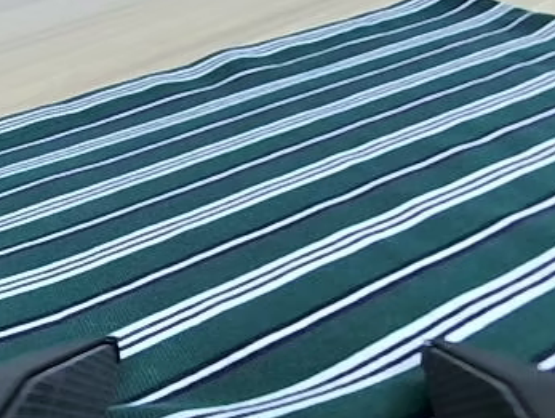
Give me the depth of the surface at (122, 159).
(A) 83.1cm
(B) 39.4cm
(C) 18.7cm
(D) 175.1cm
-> C
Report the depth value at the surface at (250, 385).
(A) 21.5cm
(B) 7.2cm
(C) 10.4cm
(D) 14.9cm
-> C
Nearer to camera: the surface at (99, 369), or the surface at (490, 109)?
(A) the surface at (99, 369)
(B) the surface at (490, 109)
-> A
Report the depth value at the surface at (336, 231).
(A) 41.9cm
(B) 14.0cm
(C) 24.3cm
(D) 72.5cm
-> B
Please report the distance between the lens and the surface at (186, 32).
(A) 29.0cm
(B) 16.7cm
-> A
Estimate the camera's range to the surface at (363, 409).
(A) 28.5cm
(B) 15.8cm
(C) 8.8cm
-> C
